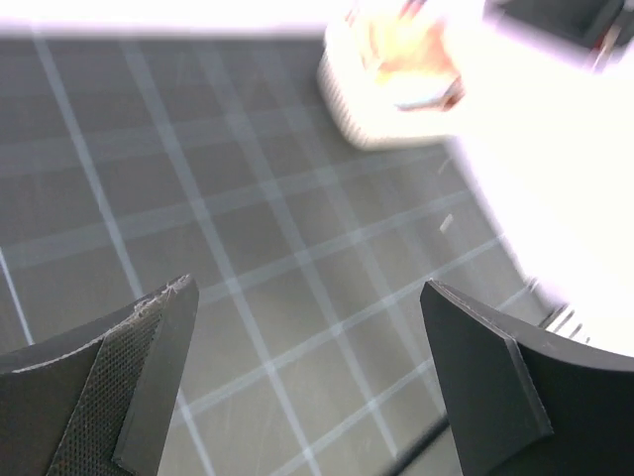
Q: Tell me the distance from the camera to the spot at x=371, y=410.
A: 19.9 inches.
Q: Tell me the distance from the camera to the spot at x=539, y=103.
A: 29.1 inches.
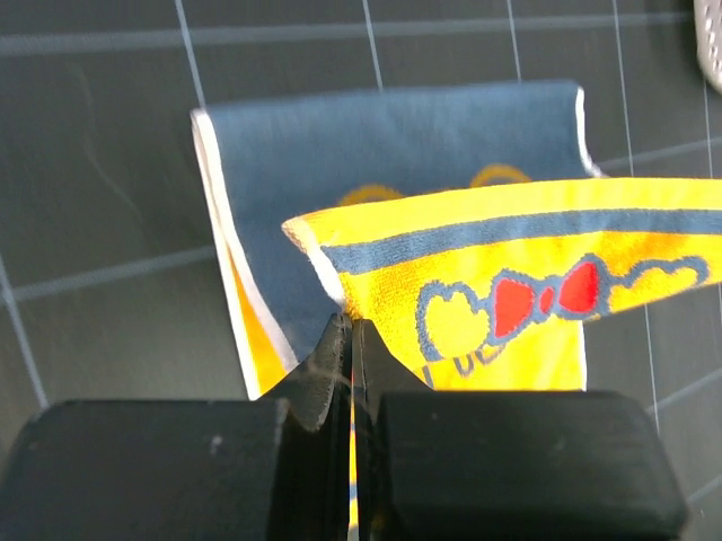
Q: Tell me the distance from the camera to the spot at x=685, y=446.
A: 16.0 inches.
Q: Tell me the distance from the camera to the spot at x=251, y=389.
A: 9.4 inches.
